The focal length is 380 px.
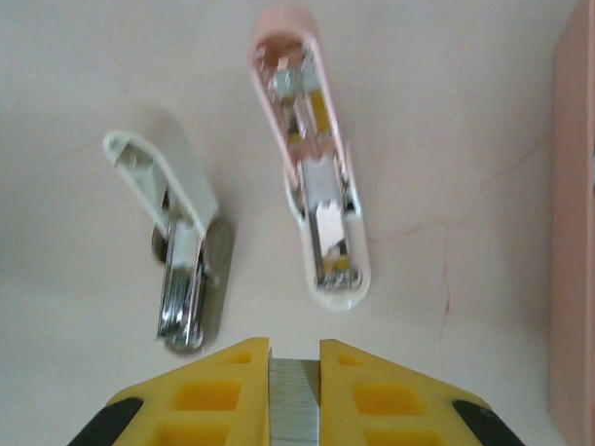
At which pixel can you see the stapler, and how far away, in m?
(181, 271), 0.164 m

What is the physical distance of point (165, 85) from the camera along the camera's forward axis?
19.4cm

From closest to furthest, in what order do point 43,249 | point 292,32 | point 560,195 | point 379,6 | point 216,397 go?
point 216,397 → point 292,32 → point 560,195 → point 379,6 → point 43,249

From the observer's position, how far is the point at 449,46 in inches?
6.42

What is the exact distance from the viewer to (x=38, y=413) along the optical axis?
19.8 cm

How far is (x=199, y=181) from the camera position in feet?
0.469

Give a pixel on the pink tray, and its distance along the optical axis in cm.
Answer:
[577,232], 13.1 cm

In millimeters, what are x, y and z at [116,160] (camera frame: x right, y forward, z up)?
(-60, 125, 21)

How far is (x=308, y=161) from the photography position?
14.9 centimetres

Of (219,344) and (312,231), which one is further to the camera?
(219,344)

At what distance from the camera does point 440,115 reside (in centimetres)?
16.2

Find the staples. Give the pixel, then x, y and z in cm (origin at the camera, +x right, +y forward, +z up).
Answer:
(295,407), at (-0.1, 9.6, -4.6)

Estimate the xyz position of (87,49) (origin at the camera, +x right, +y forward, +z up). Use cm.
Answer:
(-11.6, 20.7, 9.6)

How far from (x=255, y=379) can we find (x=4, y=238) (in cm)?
21.2

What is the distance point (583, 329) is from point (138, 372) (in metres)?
0.185

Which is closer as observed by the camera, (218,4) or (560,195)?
(560,195)

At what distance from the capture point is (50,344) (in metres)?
0.199

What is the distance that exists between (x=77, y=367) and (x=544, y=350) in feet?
0.708

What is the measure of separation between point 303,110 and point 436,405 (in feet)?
0.339

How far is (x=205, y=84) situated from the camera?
18.9 cm
